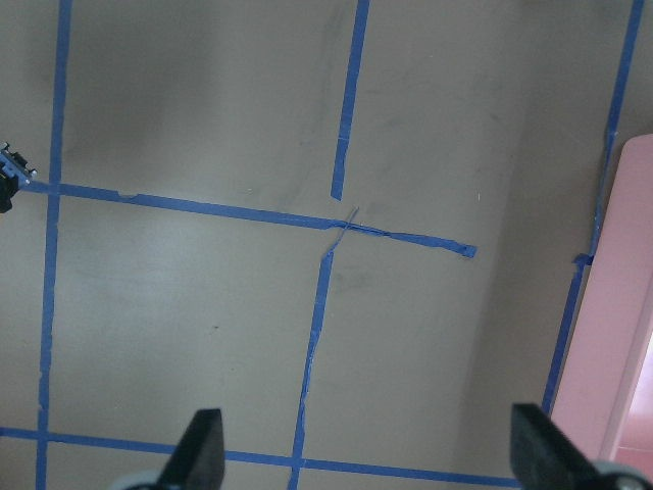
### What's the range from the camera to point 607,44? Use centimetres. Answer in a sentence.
The distance from the camera to point 607,44 is 40.9 centimeters.

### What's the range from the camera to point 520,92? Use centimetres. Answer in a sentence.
The distance from the camera to point 520,92 is 41.3 centimeters.

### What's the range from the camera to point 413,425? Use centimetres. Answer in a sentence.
The distance from the camera to point 413,425 is 46.3 centimeters.

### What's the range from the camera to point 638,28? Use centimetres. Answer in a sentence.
The distance from the camera to point 638,28 is 40.8 centimeters.

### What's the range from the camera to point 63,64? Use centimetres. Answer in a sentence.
The distance from the camera to point 63,64 is 39.3 centimeters.

